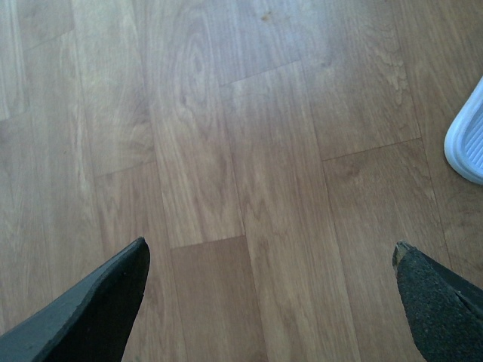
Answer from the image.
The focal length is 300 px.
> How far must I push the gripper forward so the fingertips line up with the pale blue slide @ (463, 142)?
19.8 centimetres
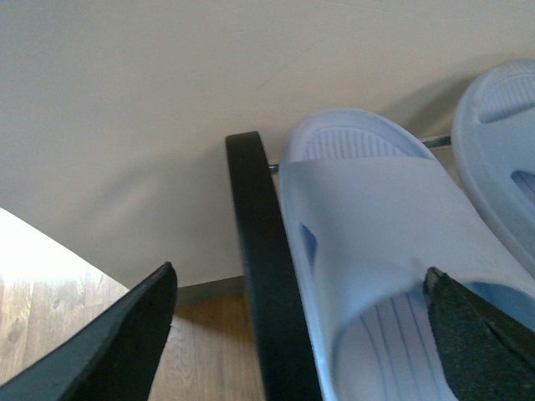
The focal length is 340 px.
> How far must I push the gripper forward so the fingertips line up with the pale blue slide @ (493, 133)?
10.7 centimetres
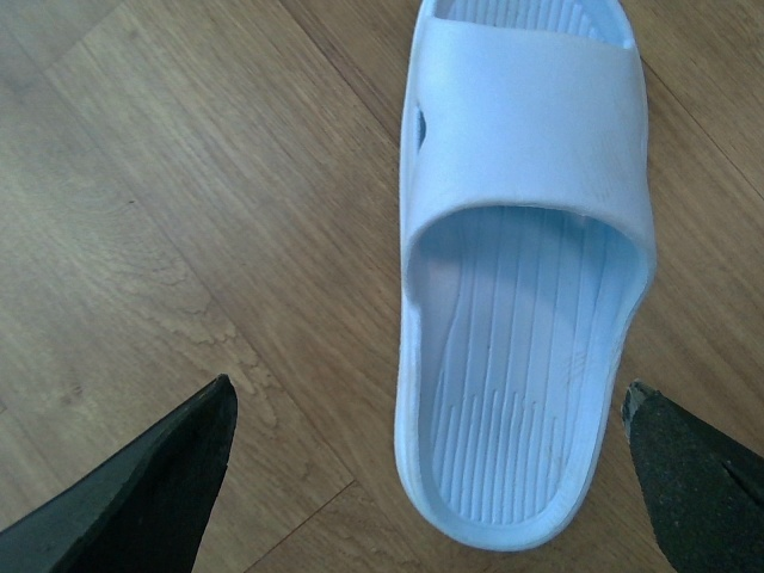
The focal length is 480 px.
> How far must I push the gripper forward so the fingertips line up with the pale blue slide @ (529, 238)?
10.5 centimetres
